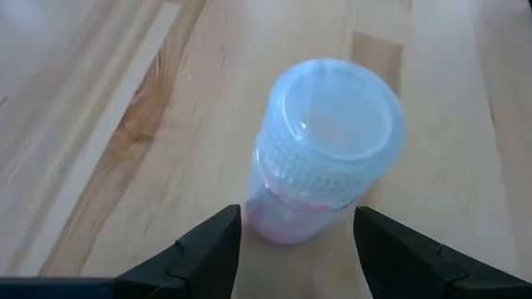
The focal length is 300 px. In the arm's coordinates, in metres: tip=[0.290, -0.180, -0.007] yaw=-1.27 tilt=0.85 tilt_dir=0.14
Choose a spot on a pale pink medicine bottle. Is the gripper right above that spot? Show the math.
Pale pink medicine bottle: pixel (325, 147)
Spot straight below the gripper: (303, 220)
Offset right in the image ≈ -0.009 m (measured parallel to the ground, though from here the point appears right of the landing spot)
Offset up in the image ≈ -0.001 m
Image right, in the arm's axes = (cos(yaw), sin(yaw)) = (cos(-1.27), sin(-1.27)) = (0.296, -0.955)
Image up, in the arm's axes = (-sin(yaw), cos(yaw)) = (0.955, 0.296)
Move = offset right * image right + offset up * image up = -0.009 * (0.296, -0.955) + (-0.001) * (0.955, 0.296) = (-0.004, 0.008) m
Goal = tip + move = (0.290, -0.180) + (-0.004, 0.008) = (0.286, -0.172) m
Distance to move = sqrt((-0.004)^2 + 0.008^2) = 0.009 m
Lined up (within 0.02 m)? 0.009 < 0.02, so yes
